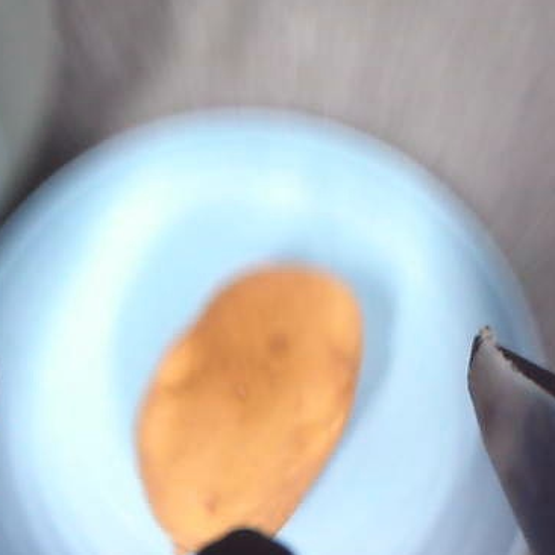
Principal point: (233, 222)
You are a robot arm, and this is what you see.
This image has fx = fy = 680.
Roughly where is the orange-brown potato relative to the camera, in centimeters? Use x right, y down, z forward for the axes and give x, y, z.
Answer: (0.5, 5.0, 19.4)
